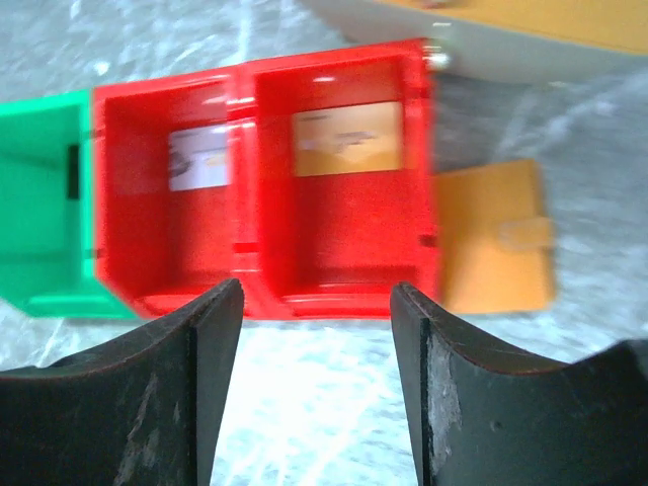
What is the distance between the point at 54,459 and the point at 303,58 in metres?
0.248

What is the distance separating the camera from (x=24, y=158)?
35.3 centimetres

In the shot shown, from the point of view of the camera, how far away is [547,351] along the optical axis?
0.949 ft

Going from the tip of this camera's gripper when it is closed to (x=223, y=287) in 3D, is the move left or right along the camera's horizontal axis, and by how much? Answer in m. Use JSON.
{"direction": "left", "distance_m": 0.034}

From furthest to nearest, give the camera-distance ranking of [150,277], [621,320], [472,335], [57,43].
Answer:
[57,43]
[150,277]
[621,320]
[472,335]

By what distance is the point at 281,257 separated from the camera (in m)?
0.298

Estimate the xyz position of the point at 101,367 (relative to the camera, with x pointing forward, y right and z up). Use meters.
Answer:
(0.071, -0.041, -0.023)

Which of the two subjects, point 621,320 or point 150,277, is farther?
point 150,277

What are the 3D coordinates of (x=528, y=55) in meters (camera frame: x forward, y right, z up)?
(0.225, 0.112, 0.106)

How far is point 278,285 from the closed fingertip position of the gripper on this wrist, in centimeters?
14.4

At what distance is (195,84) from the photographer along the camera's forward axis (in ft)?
0.885

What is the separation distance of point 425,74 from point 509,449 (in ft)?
0.742

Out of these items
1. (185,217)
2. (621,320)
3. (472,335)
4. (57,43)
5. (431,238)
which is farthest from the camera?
(57,43)

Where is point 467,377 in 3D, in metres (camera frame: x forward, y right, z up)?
(0.069, 0.024, -0.024)

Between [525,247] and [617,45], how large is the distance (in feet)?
0.422

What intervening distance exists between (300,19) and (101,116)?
7.05 inches

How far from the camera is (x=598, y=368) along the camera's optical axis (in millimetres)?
40

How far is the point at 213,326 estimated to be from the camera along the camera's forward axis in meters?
0.114

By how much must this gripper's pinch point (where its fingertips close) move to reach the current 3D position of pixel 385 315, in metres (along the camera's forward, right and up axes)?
(0.133, 0.041, -0.037)

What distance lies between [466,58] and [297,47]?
15.2 centimetres

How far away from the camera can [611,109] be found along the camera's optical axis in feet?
0.923

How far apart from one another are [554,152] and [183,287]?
1.028 feet

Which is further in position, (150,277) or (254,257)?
(150,277)

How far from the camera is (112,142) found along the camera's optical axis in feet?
0.971

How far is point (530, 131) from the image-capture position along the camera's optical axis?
0.965 ft

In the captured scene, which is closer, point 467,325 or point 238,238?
point 467,325

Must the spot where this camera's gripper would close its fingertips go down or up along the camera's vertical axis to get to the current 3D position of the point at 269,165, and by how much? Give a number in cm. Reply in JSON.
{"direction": "up", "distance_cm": 6.9}
